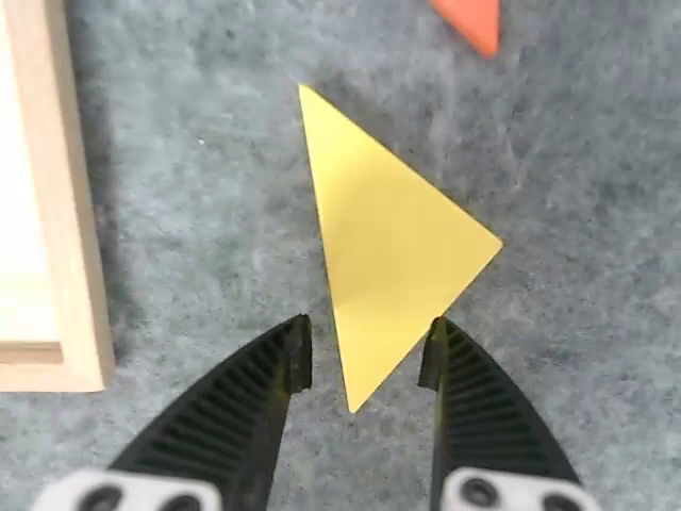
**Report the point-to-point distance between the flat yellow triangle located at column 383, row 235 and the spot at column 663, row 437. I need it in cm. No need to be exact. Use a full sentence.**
The estimated distance from the spot at column 663, row 437 to the flat yellow triangle located at column 383, row 235 is 12cm.

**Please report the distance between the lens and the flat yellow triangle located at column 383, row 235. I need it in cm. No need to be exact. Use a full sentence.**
In this image, the depth of the flat yellow triangle located at column 383, row 235 is roughly 14cm.

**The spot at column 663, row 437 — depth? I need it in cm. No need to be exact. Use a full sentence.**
From the viewpoint of this photo, the spot at column 663, row 437 is 16cm away.

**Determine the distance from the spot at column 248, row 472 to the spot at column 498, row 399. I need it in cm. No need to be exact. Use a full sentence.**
From the spot at column 248, row 472 to the spot at column 498, row 399 it is 5cm.

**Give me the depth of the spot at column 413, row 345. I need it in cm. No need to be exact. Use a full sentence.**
The spot at column 413, row 345 lies at roughly 15cm from the camera.

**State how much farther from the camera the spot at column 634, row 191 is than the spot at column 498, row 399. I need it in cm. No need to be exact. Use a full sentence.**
The depth of the spot at column 634, row 191 exceeds that of the spot at column 498, row 399 by 4cm.

